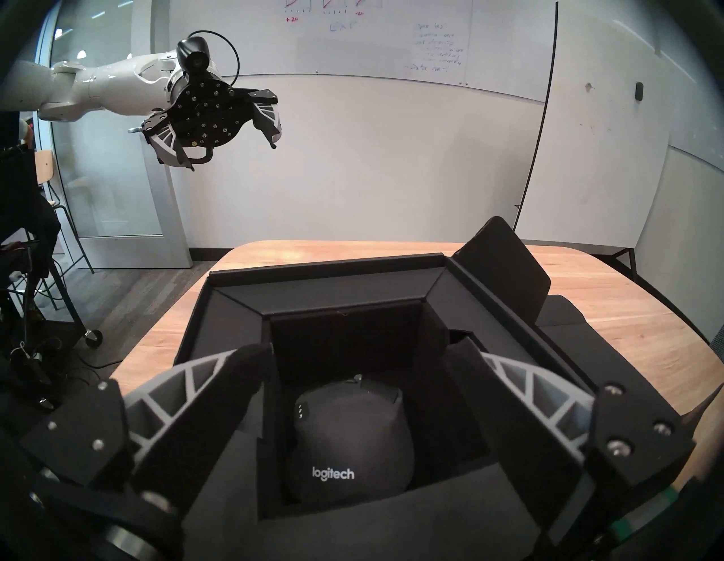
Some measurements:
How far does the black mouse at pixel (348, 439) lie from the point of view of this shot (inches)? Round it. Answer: Approximately 5 in.
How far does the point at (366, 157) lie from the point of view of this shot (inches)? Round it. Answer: Approximately 68 in.
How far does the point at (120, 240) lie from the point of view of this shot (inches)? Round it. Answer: Approximately 69 in.
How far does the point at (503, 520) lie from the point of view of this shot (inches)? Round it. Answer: Approximately 3 in.
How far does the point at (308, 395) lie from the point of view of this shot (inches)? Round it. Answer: Approximately 6 in.
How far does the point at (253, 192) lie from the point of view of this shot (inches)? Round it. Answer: Approximately 71 in.
